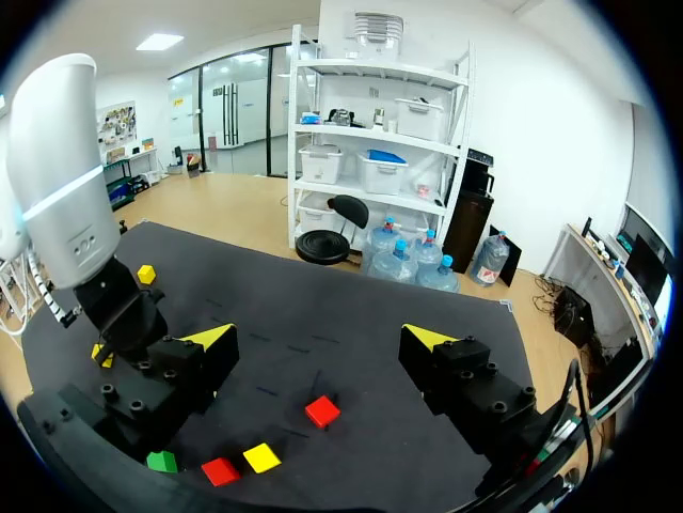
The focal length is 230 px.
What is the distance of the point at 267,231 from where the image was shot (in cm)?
208.2

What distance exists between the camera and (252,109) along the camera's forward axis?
115.69 inches

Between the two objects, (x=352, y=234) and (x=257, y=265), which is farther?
(x=352, y=234)

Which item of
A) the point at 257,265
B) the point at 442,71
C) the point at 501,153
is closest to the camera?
the point at 257,265

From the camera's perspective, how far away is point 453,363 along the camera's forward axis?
0.061 metres

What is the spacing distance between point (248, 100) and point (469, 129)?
3.233 m

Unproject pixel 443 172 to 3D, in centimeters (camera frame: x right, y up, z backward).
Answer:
(94.2, 61.3, -157.1)

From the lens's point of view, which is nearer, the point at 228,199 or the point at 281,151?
the point at 228,199

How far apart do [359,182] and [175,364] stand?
164.4cm

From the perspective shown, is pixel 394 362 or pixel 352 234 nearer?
pixel 394 362

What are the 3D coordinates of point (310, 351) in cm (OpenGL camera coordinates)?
(-2.5, -15.8, -32.3)

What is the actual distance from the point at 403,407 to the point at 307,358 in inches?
6.37

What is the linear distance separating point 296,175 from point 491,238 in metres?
1.656

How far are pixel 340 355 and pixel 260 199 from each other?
2.643 meters

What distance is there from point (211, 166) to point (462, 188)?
4.004 metres

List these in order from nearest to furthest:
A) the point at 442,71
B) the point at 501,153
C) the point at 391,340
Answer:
the point at 391,340 < the point at 442,71 < the point at 501,153

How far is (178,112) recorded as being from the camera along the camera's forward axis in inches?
122.94

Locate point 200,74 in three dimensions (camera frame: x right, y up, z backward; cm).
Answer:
(-223.5, 308.7, -260.8)

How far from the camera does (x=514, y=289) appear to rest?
149.0cm

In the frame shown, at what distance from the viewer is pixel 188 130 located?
331.3 cm

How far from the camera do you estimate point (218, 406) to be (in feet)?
0.734

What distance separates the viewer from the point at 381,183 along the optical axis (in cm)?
137.5

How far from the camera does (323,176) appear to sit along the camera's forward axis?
1.504m
